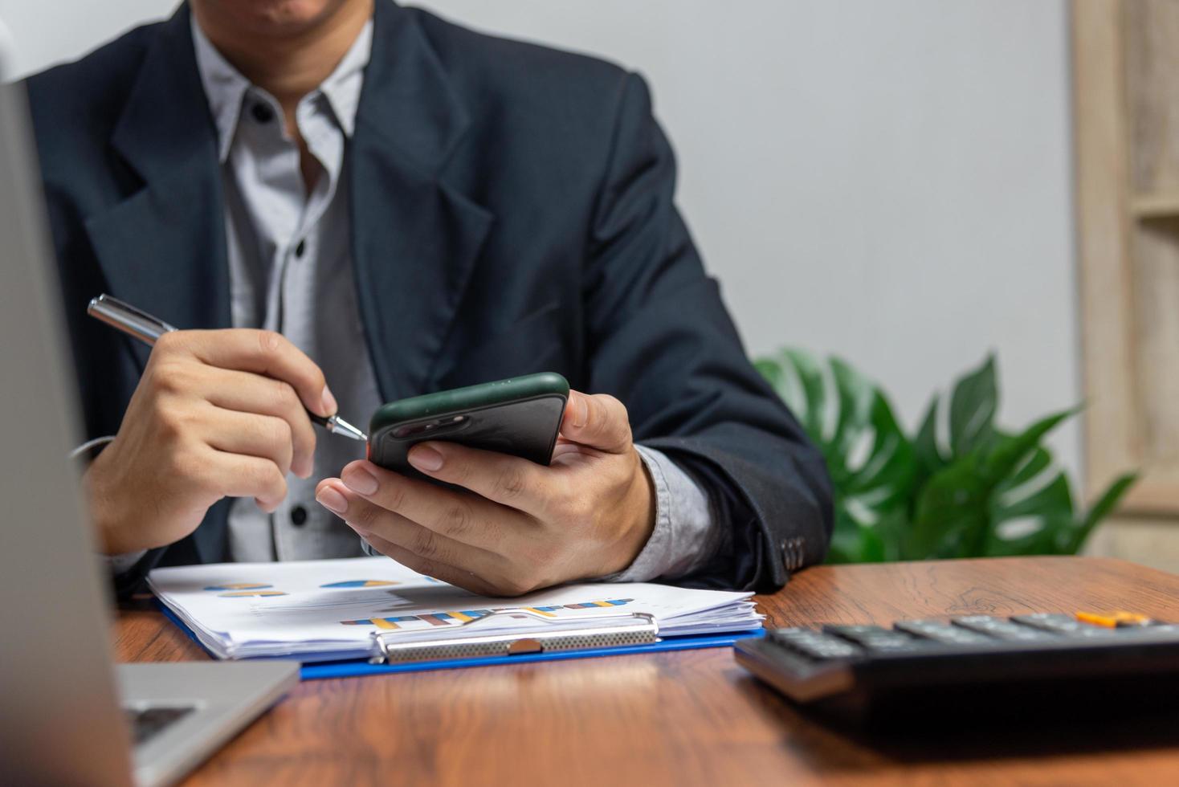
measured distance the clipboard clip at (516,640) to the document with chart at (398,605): 3.6 in
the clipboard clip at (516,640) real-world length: 4.3 in
